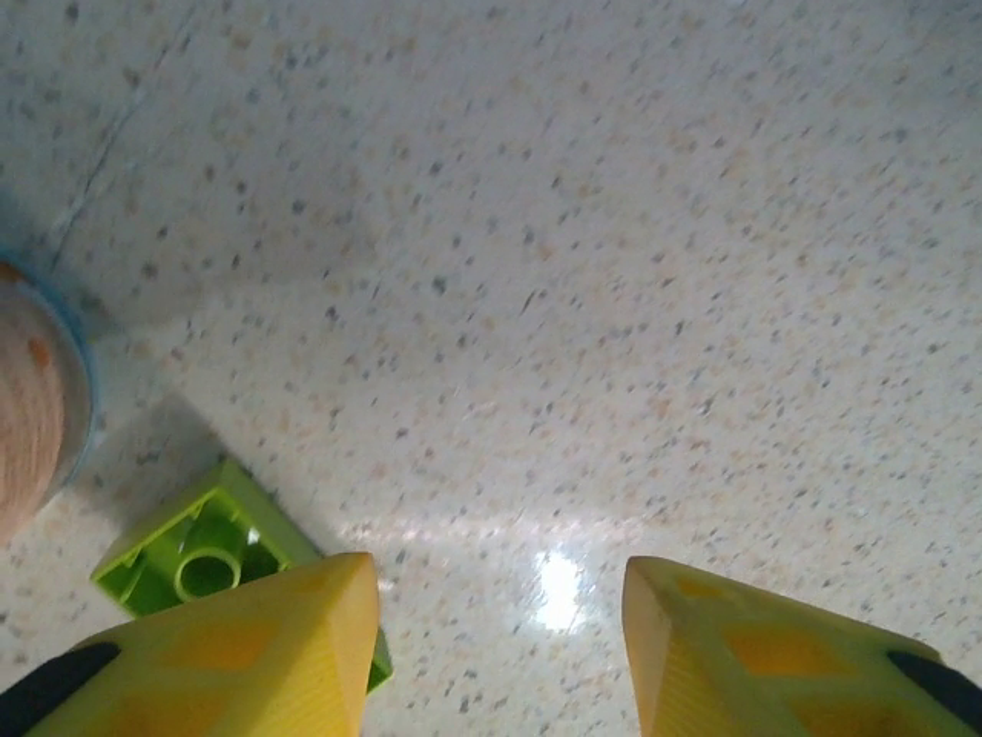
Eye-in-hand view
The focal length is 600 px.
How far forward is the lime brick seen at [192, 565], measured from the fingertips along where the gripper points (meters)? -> 0.029 m
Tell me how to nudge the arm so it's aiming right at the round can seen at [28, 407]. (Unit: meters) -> left: 0.083 m and up: 0.019 m
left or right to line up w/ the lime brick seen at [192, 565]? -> left
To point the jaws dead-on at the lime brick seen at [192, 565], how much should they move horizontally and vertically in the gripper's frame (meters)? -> left: 0.069 m and down: 0.027 m
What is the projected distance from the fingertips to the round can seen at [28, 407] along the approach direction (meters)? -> 0.021 m
